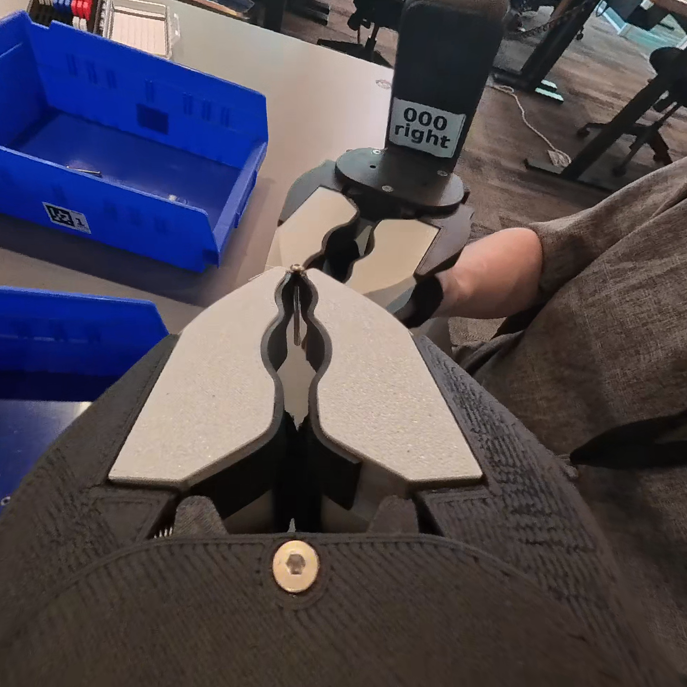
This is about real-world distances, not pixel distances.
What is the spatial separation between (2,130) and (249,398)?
0.52m

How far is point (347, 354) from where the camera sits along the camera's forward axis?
0.09 meters

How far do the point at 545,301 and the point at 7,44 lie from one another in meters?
0.62

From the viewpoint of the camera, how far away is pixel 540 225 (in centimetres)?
40.2

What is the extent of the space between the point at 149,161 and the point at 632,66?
210.47 inches

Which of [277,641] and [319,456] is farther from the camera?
[319,456]

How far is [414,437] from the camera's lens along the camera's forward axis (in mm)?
75

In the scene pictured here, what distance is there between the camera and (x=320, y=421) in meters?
0.07

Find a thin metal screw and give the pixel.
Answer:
(296, 315)

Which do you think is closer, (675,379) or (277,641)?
(277,641)

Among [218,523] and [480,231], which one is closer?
[218,523]

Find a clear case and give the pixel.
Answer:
(138, 27)

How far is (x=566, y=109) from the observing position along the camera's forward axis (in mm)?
2894

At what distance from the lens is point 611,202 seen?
1.216 ft

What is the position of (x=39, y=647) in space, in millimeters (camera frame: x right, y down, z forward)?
(-34, 34, 43)

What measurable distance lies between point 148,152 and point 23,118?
0.14 m

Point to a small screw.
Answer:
(84, 171)

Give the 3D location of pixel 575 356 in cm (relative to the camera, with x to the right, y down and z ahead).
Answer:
(18.9, 0.7, 35.0)

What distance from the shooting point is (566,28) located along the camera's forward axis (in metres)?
2.50

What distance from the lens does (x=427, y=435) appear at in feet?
0.25
